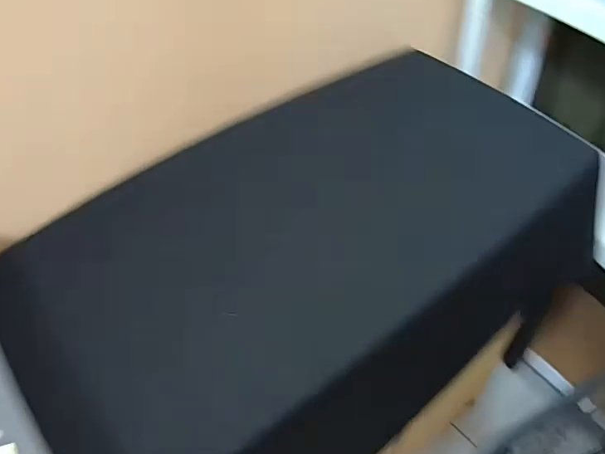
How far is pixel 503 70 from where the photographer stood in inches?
47.96

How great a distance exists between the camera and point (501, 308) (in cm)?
71.3

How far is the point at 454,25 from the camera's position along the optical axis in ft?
2.87

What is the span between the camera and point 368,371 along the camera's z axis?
55.1cm

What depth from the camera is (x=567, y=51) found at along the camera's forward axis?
1.05 meters
